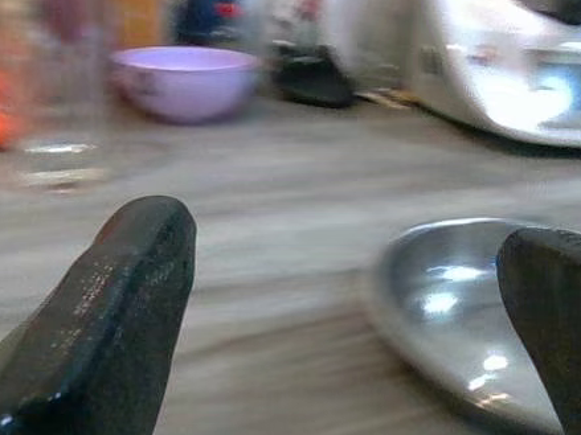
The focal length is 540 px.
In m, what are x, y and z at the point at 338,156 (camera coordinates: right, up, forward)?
(0.044, 0.056, 0.485)

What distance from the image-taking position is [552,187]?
439 mm

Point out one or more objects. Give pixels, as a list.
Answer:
- shallow metal dish [487, 314]

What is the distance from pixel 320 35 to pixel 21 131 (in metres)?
0.408

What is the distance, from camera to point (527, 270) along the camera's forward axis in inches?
3.68

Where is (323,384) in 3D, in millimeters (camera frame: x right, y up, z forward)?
(14, -69, 223)

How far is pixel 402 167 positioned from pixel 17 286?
0.314m

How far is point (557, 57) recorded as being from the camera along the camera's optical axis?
52.0 cm

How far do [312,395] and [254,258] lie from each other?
0.112 meters

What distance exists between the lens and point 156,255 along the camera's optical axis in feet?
0.263

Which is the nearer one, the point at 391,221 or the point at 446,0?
the point at 391,221

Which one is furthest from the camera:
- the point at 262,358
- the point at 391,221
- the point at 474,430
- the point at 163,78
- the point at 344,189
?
the point at 163,78

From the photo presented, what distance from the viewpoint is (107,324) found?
0.064 meters

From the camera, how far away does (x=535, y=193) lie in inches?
16.69

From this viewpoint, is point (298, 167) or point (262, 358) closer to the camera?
point (262, 358)

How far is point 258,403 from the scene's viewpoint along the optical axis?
0.213 metres

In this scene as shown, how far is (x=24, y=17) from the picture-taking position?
33.2 centimetres

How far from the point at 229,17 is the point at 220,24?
0.046 ft
